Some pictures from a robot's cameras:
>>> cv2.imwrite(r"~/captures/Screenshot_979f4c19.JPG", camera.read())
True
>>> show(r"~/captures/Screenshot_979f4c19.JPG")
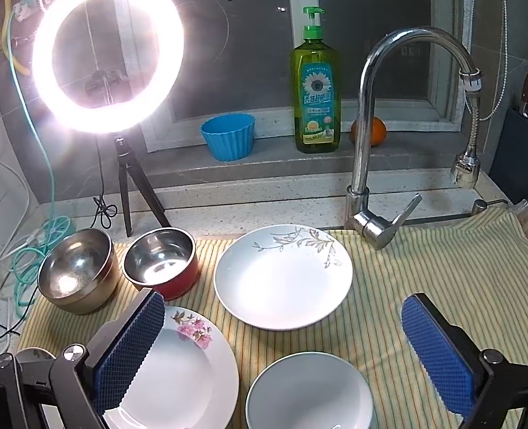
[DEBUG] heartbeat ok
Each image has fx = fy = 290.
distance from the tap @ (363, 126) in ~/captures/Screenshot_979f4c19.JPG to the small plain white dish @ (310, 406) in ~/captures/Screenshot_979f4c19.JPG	329 mm
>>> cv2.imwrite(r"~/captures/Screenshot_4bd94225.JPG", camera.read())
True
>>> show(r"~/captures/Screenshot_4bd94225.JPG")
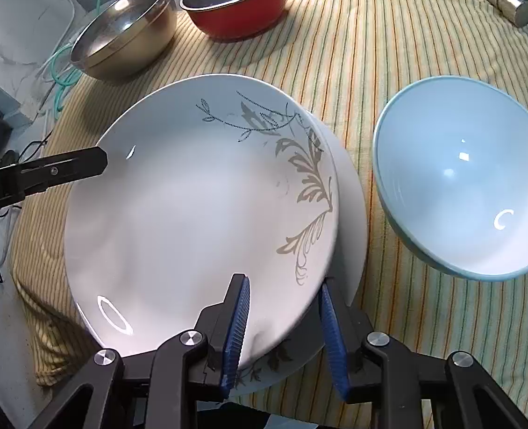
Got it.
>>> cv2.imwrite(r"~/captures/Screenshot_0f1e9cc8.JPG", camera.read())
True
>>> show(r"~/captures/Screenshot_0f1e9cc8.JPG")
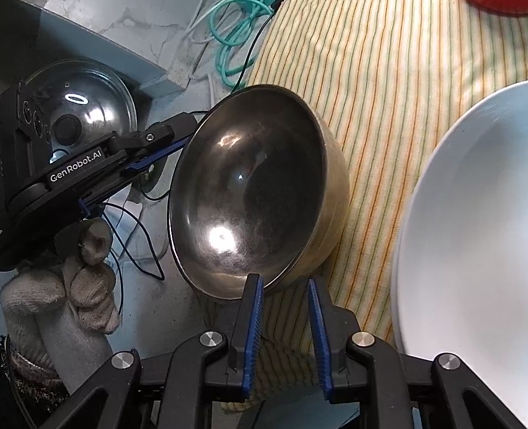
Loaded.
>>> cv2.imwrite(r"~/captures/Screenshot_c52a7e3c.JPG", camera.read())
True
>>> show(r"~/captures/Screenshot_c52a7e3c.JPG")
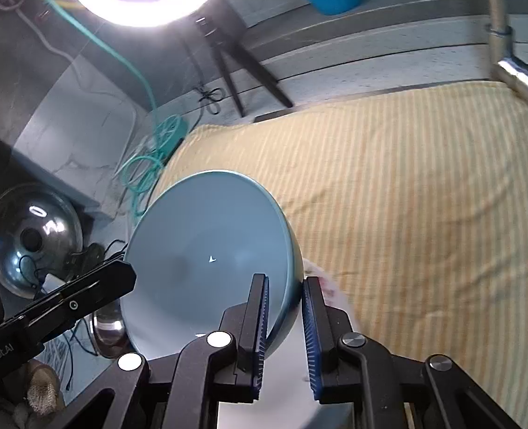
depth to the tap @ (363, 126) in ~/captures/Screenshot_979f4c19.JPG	342 mm
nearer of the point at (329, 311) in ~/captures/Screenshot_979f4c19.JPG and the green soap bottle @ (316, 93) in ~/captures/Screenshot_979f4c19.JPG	The point at (329, 311) in ~/captures/Screenshot_979f4c19.JPG
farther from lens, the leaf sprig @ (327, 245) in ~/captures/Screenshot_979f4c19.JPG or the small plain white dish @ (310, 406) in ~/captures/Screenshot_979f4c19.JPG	The leaf sprig
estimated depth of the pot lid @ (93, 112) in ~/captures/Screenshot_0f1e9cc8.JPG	495 mm
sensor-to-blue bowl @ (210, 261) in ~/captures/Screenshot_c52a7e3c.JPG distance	163 mm
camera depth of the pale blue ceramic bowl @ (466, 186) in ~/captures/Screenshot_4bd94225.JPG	142 mm
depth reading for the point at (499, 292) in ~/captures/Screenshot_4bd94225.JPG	126 mm
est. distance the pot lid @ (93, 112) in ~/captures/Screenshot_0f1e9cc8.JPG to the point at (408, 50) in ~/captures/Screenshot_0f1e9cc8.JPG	568 mm
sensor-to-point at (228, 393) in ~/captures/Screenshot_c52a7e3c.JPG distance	64 mm
